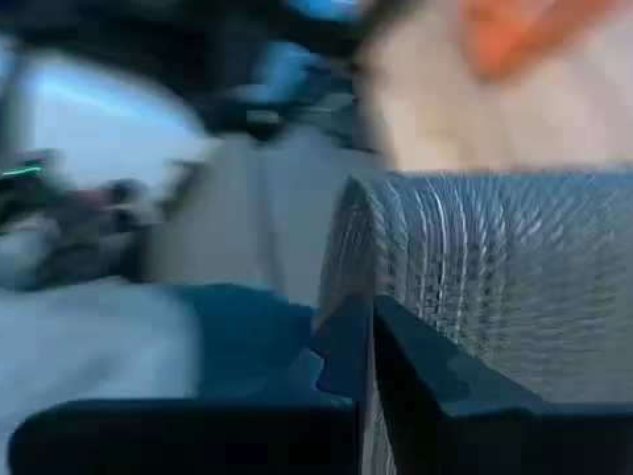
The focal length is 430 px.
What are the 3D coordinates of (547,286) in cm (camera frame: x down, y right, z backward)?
(1.7, 7.8, -14.1)

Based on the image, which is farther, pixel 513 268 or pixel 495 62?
pixel 495 62

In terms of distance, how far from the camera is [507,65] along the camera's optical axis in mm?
512

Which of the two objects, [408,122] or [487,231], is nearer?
[487,231]

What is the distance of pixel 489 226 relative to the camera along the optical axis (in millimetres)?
138

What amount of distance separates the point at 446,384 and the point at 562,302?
105mm

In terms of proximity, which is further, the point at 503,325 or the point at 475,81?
the point at 475,81

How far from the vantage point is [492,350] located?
0.460ft

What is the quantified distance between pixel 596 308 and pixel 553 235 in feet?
0.104

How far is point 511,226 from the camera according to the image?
5.49 inches

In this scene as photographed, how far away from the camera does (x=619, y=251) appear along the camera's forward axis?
14.3 centimetres

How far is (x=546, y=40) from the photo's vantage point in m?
0.477

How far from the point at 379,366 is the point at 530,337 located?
80mm

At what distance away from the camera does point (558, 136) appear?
451mm

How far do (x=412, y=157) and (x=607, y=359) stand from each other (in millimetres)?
493

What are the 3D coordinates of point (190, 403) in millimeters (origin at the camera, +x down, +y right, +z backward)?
(13, -10, -35)

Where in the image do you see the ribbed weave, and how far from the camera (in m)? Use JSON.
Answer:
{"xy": [542, 283], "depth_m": 0.140}

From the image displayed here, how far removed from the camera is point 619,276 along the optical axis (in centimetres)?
14.4
